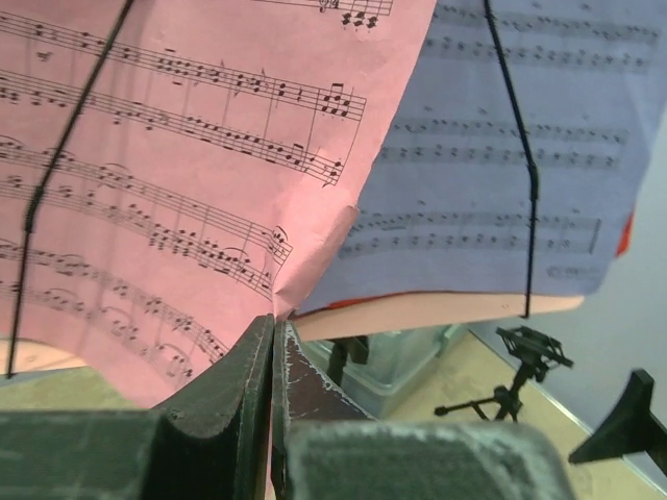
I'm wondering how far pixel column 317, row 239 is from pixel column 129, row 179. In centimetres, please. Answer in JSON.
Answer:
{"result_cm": 9.1}
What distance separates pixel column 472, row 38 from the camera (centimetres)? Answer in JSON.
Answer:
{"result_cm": 22.3}
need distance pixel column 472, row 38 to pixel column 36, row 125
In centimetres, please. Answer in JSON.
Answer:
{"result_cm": 20.3}
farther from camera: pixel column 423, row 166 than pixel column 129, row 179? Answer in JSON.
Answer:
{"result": true}
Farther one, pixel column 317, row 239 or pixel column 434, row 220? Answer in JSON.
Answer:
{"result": "pixel column 434, row 220"}
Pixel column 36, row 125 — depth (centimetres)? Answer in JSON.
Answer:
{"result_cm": 17.9}
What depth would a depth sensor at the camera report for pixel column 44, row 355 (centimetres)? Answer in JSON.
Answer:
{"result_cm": 21.0}
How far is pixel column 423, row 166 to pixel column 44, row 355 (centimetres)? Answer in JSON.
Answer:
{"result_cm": 21.6}
